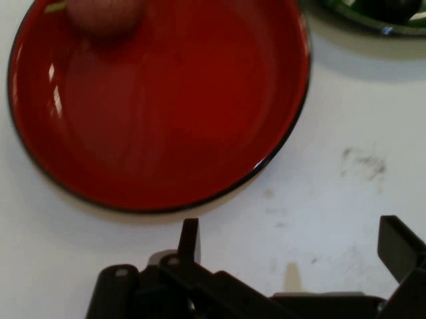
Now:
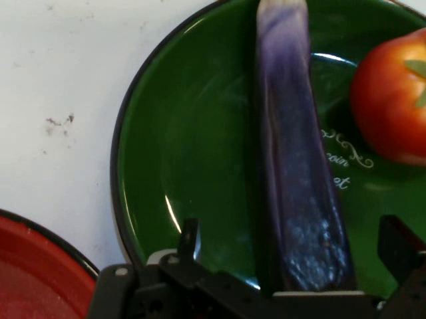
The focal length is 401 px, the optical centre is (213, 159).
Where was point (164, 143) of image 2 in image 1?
out of view
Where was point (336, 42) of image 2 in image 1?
out of view
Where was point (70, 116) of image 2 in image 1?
out of view
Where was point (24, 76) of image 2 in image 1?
out of view
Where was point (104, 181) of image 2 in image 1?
out of view
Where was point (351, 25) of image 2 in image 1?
out of view
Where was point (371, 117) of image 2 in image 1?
out of view
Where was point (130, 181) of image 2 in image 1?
out of view
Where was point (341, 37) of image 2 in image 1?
out of view
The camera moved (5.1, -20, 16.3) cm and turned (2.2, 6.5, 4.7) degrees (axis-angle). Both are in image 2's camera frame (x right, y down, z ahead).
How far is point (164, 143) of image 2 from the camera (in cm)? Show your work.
Same point in image 1: out of view, so can't triangulate
Depth ≈ 24.1 cm
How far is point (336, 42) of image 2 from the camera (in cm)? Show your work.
Same point in image 1: out of view, so can't triangulate
Depth ≈ 26.8 cm
